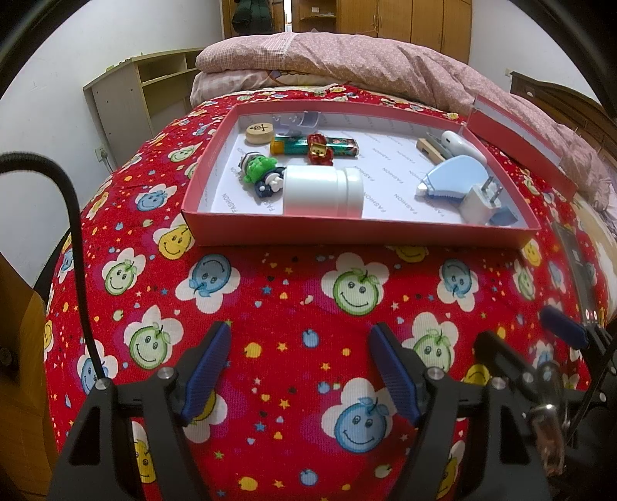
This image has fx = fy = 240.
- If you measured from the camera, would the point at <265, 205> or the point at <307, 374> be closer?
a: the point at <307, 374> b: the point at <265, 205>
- a
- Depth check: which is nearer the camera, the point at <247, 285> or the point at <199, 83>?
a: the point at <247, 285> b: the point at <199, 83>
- a
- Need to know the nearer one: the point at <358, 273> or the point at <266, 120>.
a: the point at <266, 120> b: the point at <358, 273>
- b
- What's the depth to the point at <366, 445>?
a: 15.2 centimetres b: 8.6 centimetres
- b
